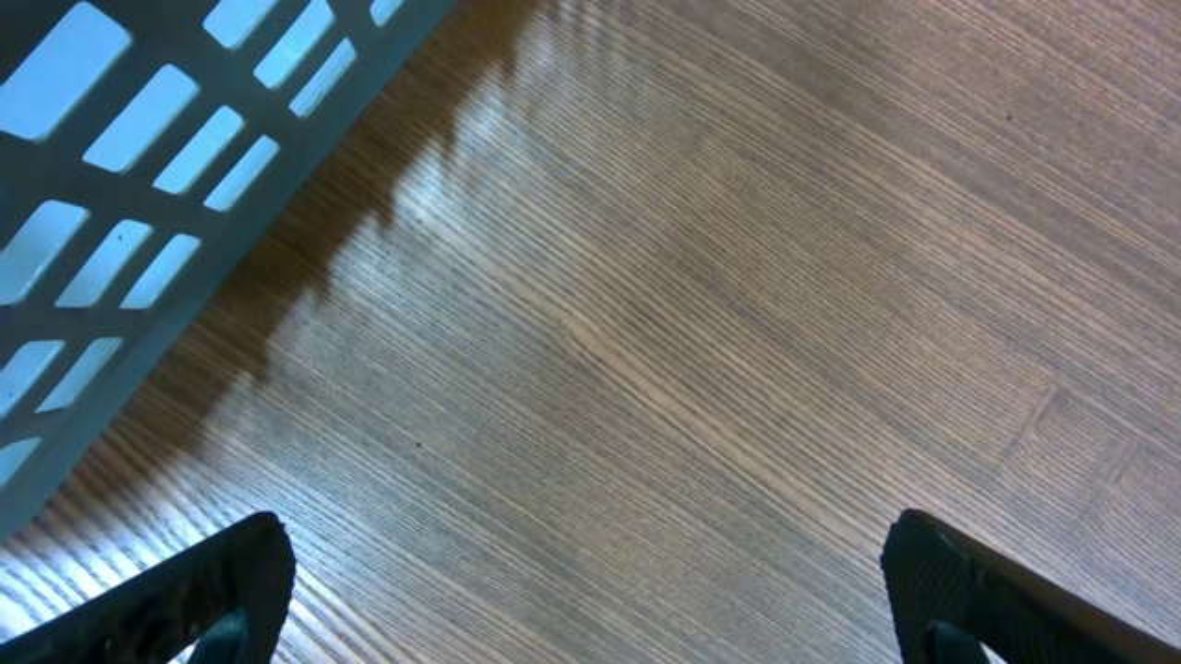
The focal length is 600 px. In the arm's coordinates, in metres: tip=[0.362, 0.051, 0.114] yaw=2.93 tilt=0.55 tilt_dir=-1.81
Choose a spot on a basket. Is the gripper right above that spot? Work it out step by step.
Basket: at (167, 203)
Where the gripper would land: (586, 456)
Gap right in the image ≈ -0.108 m
Gap up in the image ≈ 0.071 m
Image right, in the arm's axes = (cos(yaw), sin(yaw)) = (cos(2.93), sin(2.93)) = (-0.978, 0.210)
Image up, in the arm's axes = (-sin(yaw), cos(yaw)) = (-0.210, -0.978)
Move = gap right * image right + gap up * image up = -0.108 * (-0.978, 0.210) + 0.071 * (-0.210, -0.978) = (0.091, -0.092) m
New position = tip + move = (0.362, 0.051) + (0.091, -0.092) = (0.453, -0.041) m
Length of the move = sqrt(0.091^2 + (-0.092)^2) = 0.129 m
Lined up (within 0.02 m)? 0.129 >= 0.02, so no
